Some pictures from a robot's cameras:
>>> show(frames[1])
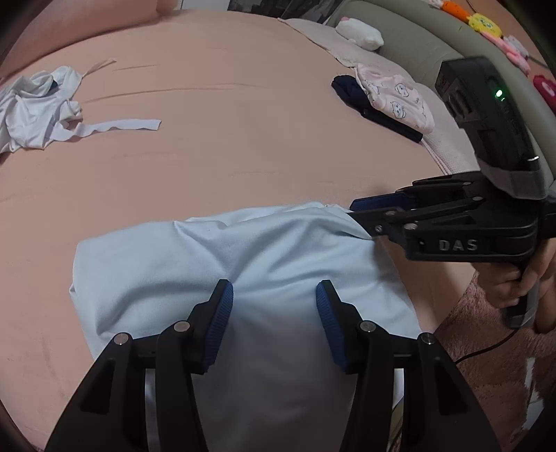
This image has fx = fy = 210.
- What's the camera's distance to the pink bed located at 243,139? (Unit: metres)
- Depth: 0.224 m.
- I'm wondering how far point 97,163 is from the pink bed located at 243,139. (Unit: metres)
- 0.164 m
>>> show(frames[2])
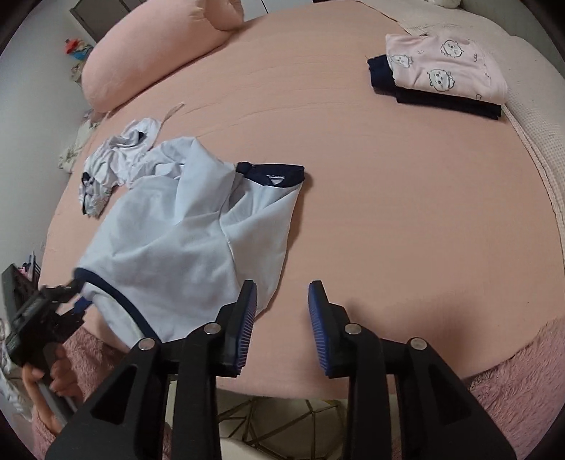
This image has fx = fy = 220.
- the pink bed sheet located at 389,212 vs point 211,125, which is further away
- Point 211,125, it's more distant.
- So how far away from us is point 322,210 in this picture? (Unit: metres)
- It's about 0.227 m away.
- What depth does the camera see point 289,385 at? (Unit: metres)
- Depth: 0.161 m.
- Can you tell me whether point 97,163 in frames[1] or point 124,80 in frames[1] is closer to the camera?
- Point 97,163 in frames[1], I think.
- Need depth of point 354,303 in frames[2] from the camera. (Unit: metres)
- That's 0.178 m.
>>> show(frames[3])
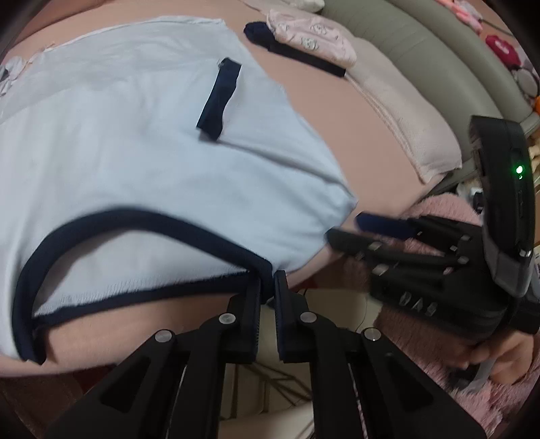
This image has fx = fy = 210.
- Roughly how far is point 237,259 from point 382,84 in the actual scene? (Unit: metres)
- ~0.562 m
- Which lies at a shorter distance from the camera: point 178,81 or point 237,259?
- Point 237,259 is closer.
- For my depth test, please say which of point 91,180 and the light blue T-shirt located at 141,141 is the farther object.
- The light blue T-shirt located at 141,141 is the more distant one.
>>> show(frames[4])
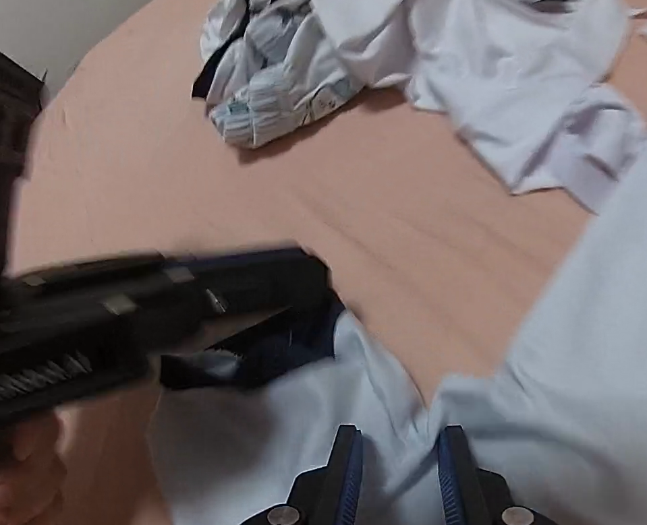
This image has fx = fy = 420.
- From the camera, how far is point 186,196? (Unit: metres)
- 0.211 m.
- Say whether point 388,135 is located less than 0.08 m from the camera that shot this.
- no
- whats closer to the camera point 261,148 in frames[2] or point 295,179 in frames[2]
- That's point 295,179 in frames[2].
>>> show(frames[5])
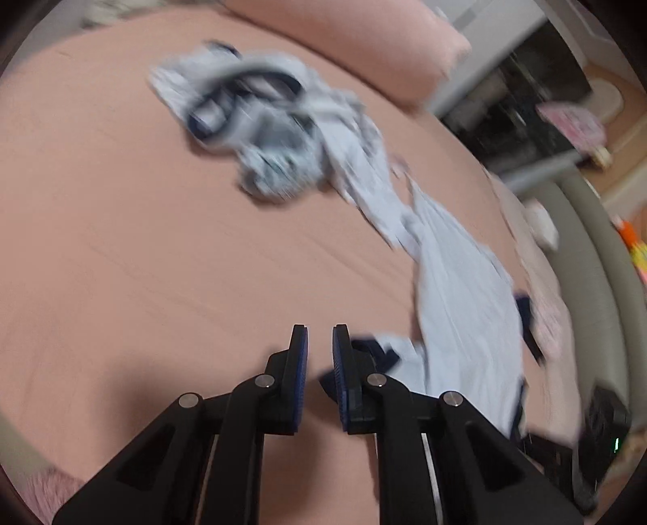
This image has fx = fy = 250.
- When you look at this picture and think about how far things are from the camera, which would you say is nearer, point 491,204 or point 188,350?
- Point 188,350 is nearer.
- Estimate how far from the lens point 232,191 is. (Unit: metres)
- Close to 0.197 m.
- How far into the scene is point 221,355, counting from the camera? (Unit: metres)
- Point 221,355 sits about 0.141 m away.
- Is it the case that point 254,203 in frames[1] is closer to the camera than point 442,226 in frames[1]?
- no
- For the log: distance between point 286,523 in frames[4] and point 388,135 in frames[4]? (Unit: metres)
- Around 0.161 m.
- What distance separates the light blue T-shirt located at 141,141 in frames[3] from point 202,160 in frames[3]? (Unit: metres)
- I get 0.053 m.
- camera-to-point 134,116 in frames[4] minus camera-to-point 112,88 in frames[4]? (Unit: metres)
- Around -0.047 m, I think.
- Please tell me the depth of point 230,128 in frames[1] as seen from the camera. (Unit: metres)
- I'd estimate 0.226 m.
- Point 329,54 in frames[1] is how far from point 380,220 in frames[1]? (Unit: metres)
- It comes to 0.776 m.
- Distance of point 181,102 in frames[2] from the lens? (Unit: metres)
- 0.498 m.
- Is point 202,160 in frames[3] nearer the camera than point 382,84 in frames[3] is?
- yes
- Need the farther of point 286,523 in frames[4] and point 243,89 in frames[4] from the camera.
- Point 243,89 in frames[4] is further away.
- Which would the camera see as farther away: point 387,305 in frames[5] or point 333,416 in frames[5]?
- That's point 387,305 in frames[5].
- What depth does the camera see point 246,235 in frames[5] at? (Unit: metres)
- Somewhere near 0.188 m.
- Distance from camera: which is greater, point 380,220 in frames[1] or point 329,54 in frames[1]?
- Point 329,54 in frames[1].
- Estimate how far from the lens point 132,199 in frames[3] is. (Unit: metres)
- The camera is 0.113 m from point 132,199 in frames[3].
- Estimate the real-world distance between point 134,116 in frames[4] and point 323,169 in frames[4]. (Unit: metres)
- Somewhere around 0.190 m.
